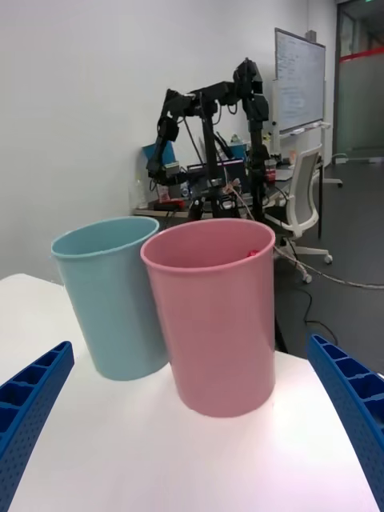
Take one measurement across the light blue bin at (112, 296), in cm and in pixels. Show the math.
True span: about 26.4 cm
Edge pixels: (103, 221), (115, 380)
Span in the image = sqrt((115 - 103)^2 + (380 - 221)^2) = 159 px
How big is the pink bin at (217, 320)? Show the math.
True span: about 26.9 cm
Edge pixels: (207, 219), (207, 416)
Span in the image = 416 - 219 = 197 px
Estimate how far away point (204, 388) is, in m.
0.390
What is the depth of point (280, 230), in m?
2.245
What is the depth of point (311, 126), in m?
3.846
